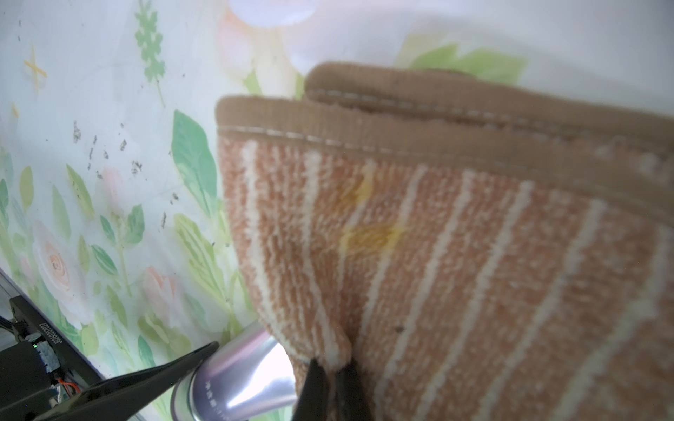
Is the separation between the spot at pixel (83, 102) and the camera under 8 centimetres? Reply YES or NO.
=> NO
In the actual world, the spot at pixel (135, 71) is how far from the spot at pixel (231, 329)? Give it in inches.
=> My estimate is 5.9 inches.
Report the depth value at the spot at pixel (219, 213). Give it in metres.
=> 0.129 metres or so.
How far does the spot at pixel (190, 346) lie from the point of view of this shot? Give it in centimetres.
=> Looks like 17.2 centimetres.
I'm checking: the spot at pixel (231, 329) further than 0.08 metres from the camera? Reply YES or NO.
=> YES
